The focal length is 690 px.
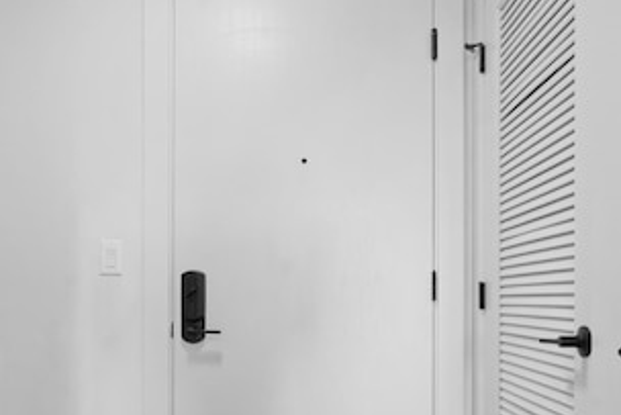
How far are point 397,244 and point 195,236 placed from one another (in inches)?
27.5

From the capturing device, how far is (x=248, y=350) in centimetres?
234

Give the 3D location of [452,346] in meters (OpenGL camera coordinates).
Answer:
(0.49, -0.48, -2.34)

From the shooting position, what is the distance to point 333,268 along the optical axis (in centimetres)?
239

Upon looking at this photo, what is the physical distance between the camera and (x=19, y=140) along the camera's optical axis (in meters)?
2.44

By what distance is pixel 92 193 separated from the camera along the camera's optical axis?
2.42m

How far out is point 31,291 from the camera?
2365 millimetres

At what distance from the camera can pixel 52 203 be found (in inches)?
94.8

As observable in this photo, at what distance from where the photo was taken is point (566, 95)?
5.51 feet

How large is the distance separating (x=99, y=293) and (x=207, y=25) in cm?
100

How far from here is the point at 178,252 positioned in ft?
7.84

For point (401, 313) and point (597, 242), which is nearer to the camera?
point (597, 242)

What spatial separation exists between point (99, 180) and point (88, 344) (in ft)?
1.85

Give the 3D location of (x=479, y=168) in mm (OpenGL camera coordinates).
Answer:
(569, 123, -2373)

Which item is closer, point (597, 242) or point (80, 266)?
point (597, 242)

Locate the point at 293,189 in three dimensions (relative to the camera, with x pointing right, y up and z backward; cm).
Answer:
(-6, 6, -242)

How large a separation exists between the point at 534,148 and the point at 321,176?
0.77 metres

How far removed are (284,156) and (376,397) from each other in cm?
89

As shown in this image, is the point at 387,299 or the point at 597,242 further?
the point at 387,299

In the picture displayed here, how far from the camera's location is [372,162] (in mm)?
2435

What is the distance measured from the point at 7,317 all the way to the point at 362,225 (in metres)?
1.26
